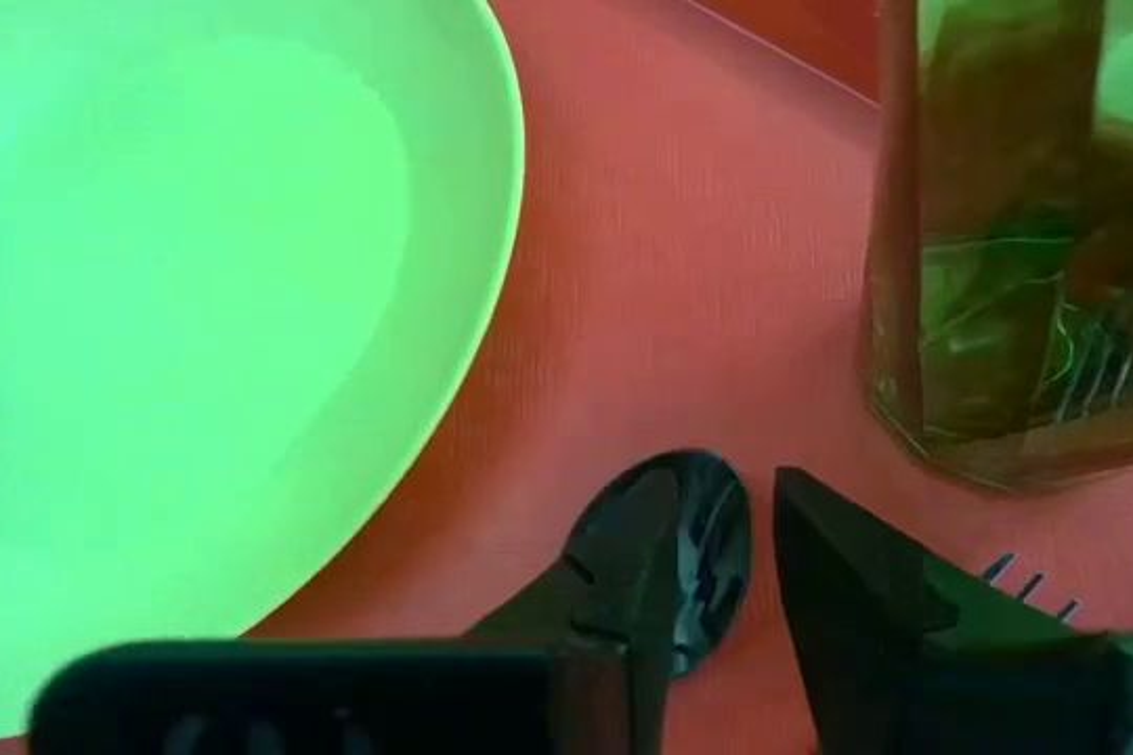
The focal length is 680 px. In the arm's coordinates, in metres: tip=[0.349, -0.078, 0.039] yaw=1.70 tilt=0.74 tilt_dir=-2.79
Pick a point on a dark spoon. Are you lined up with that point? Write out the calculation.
Dark spoon: pixel (697, 533)
Spot straight below the gripper: (752, 527)
Offset right in the picture ≈ -0.010 m
Offset up in the picture ≈ -0.002 m
Picture right, in the arm's axes = (cos(yaw), sin(yaw)) = (cos(1.70), sin(1.70)) = (-0.129, 0.992)
Picture up, in the arm's axes = (-sin(yaw), cos(yaw)) = (-0.992, -0.129)
Move = offset right × picture right + offset up × picture up = -0.010 × (-0.129, 0.992) + (-0.002) × (-0.992, -0.129) = (0.003, -0.010) m
Target = tip + move = (0.349, -0.078) + (0.003, -0.010) = (0.352, -0.088) m
Distance to move = √(0.003² + (-0.010)²) = 0.010 m
Lined up (within 0.02 m)? 0.010 < 0.02, so yes
